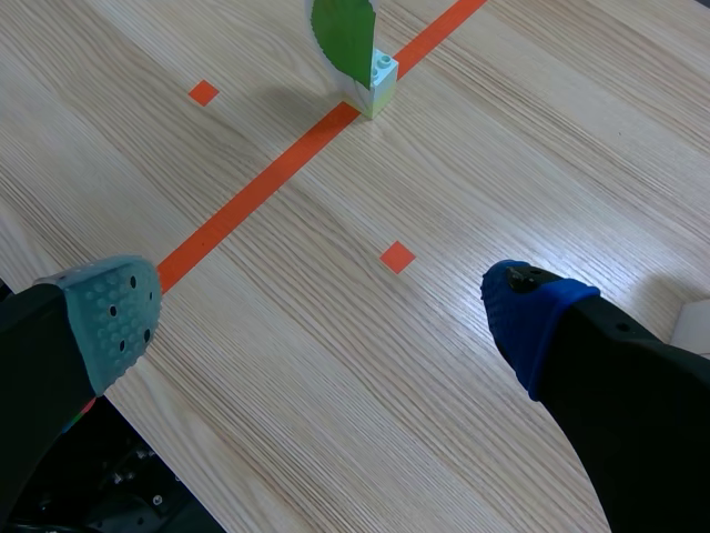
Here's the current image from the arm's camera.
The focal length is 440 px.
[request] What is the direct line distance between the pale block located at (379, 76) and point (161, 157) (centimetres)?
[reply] 19 centimetres
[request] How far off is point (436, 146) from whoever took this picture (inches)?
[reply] 14 inches
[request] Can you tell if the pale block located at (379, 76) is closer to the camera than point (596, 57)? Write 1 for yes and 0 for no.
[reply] 1
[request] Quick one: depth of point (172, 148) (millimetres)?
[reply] 353 millimetres
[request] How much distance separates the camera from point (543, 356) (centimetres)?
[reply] 9 centimetres
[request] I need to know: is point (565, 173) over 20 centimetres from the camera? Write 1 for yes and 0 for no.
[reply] 1
